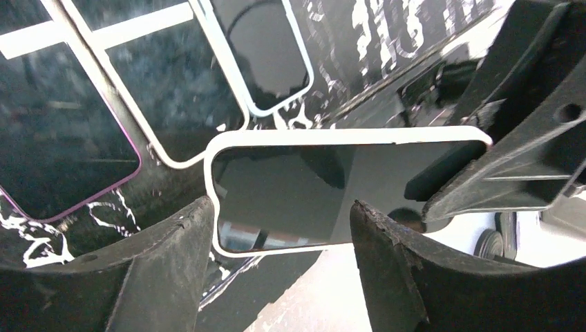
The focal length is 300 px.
<question>Can you tell if the spot at <41, 35> is more than 9 centimetres away from the camera?
Options: Yes | No</question>
<answer>Yes</answer>
<question>Say the depth of the spot at <443, 294>.
Options: 6 centimetres | 13 centimetres</question>
<answer>6 centimetres</answer>
<question>between the spot at <119, 297> and the spot at <412, 180> which is further from camera
Options: the spot at <412, 180> | the spot at <119, 297></question>
<answer>the spot at <412, 180></answer>
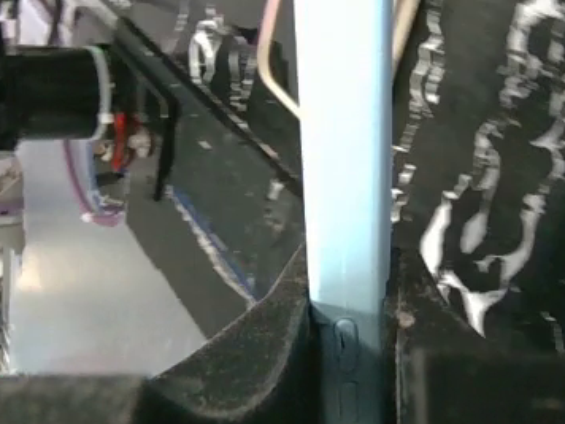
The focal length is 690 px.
<question>Can you tell if the spot at <61, 342> is more than 50 centimetres away from the camera?
Options: Yes | No</question>
<answer>Yes</answer>
<question>Say the depth of the spot at <437, 305>.
Options: 6 centimetres | 3 centimetres | 19 centimetres | 10 centimetres</question>
<answer>10 centimetres</answer>
<question>between the spot at <19, 283> and the spot at <197, 116> which is further from camera
Options: the spot at <19, 283> | the spot at <197, 116></question>
<answer>the spot at <19, 283></answer>
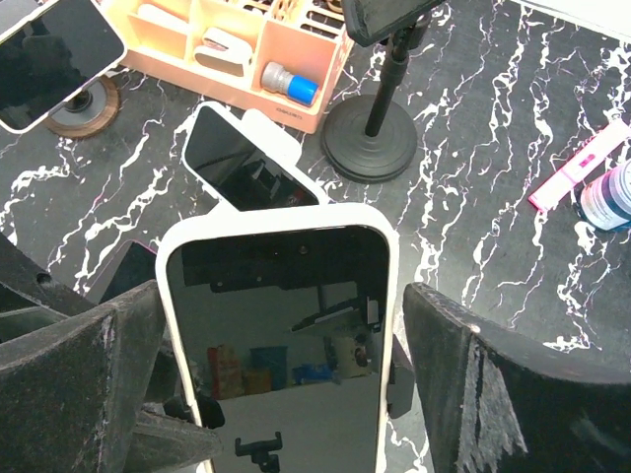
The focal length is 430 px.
<question>Can you tell if the spot at <290, 417> is more than 30 centimetres away from the camera?
Options: Yes | No</question>
<answer>No</answer>
<question>Say the depth of the spot at <121, 360>.
Options: 6 centimetres | 35 centimetres | 11 centimetres | 20 centimetres</question>
<answer>11 centimetres</answer>
<question>between the spot at <355, 60> and the spot at <46, 417> which is further from camera
Options: the spot at <46, 417> | the spot at <355, 60></question>
<answer>the spot at <355, 60></answer>
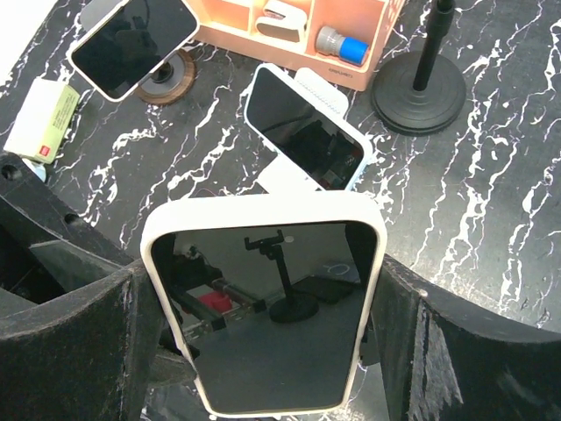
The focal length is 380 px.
<question>Can you tell if the spot at <344, 36> is more than 70 centimetres away from the camera?
Options: Yes | No</question>
<answer>No</answer>
<question>Say the depth of the spot at <241, 330>.
Options: 15 centimetres | 61 centimetres | 38 centimetres | 24 centimetres</question>
<answer>15 centimetres</answer>
<question>between the spot at <250, 132> and the spot at <58, 290> which is further from camera
Options: the spot at <250, 132> | the spot at <58, 290></question>
<answer>the spot at <250, 132></answer>
